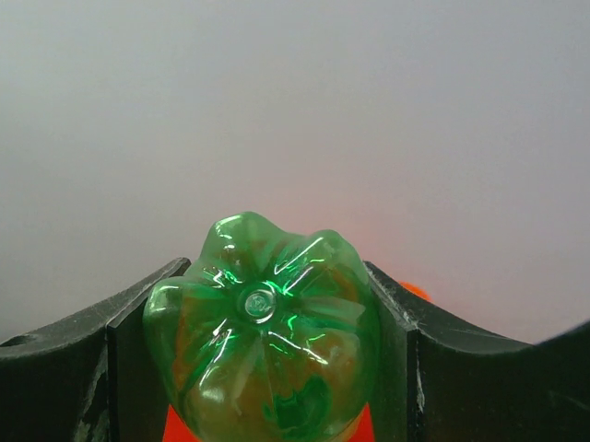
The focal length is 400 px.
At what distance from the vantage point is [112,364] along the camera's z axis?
8.3 cm

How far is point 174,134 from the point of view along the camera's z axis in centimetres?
54.9

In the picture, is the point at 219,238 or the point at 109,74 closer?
the point at 219,238

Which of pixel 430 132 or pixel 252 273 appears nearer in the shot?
pixel 252 273

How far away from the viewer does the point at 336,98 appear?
1.623 feet

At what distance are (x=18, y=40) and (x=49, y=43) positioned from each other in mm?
46

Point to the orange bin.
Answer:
[175, 429]

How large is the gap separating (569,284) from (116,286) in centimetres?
67.9

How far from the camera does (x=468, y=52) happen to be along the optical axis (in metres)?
0.450

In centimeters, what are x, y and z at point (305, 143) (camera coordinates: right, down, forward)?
(1.4, -10.2, 52.5)

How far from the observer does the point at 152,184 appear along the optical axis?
583 millimetres

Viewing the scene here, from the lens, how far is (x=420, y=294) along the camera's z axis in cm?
54.2

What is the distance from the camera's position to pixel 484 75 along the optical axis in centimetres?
45.8

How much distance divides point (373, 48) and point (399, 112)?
8.2cm

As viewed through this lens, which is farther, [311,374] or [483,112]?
[483,112]

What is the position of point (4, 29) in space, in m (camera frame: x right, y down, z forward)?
(-0.394, -0.260, 0.528)

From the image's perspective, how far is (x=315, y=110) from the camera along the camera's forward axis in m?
0.505

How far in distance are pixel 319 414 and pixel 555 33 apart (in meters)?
0.501
